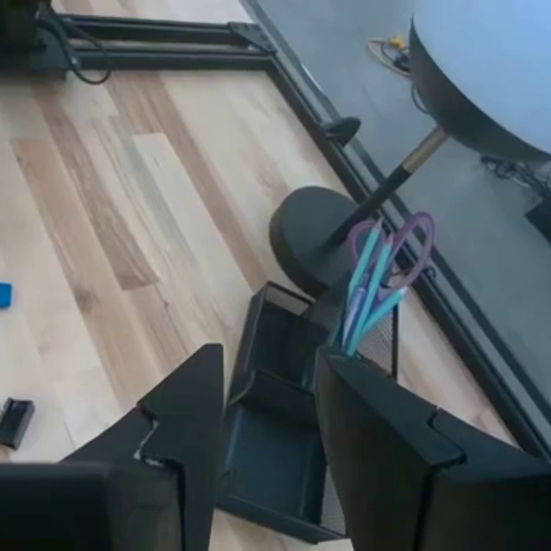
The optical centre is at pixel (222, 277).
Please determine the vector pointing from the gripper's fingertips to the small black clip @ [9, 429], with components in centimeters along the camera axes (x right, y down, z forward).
(-16.3, 8.8, 24.4)
